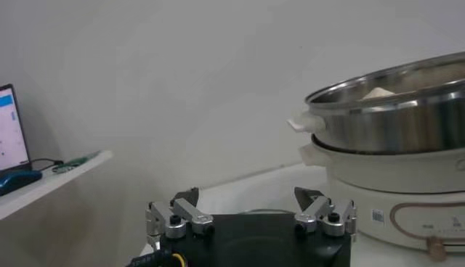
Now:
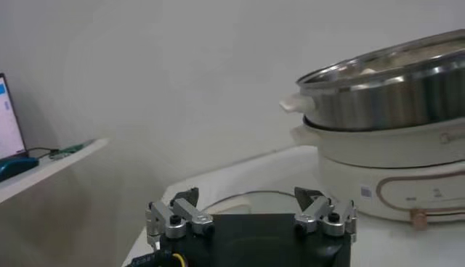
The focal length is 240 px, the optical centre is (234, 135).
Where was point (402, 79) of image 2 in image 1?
[416, 103]
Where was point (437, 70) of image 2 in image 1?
[452, 95]
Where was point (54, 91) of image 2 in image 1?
[60, 102]
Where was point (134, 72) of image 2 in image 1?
[140, 84]
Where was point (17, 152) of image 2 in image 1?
[20, 163]
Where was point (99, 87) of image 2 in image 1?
[105, 99]
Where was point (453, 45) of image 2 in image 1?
out of view
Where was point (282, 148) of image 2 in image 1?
[288, 163]
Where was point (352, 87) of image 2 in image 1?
[363, 109]
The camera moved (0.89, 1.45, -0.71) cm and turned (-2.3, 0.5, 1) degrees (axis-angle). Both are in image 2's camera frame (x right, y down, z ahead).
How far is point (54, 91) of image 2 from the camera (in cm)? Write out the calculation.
Same point in image 1: (60, 102)
Lens distortion: small
With the camera's turn undone = (60, 102) rotated by (2.3, -0.5, -1) degrees = (55, 95)
Disparity in y = 95 − 91 = 4 px, too small to triangulate
Depth by eye ≈ 71.1 cm
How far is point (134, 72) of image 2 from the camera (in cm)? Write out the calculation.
Same point in image 1: (140, 84)
Lens distortion: small
With the camera's turn undone = (140, 84) rotated by (2.3, -0.5, -1) degrees = (136, 75)
Disparity in y = 75 − 72 = 3 px, too small to triangulate
Depth by eye ≈ 69.1 cm
